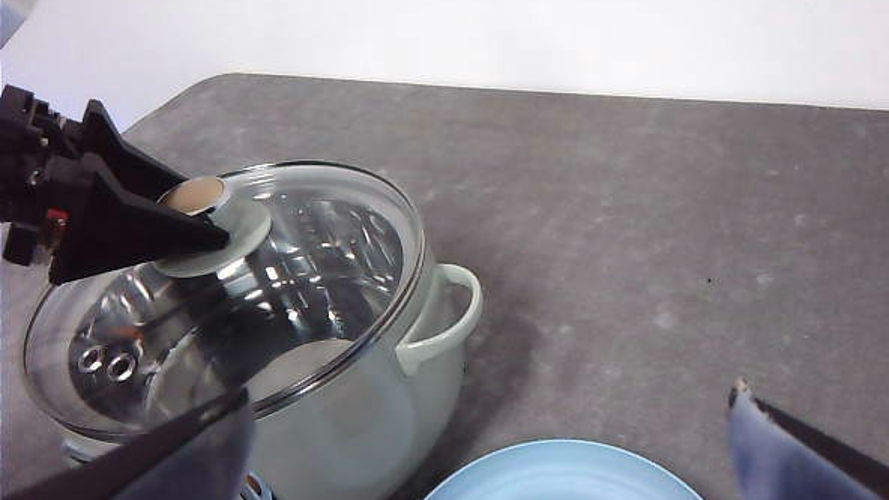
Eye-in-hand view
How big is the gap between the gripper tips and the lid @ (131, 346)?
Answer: 39.5 centimetres
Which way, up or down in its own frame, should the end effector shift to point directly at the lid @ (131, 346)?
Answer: down
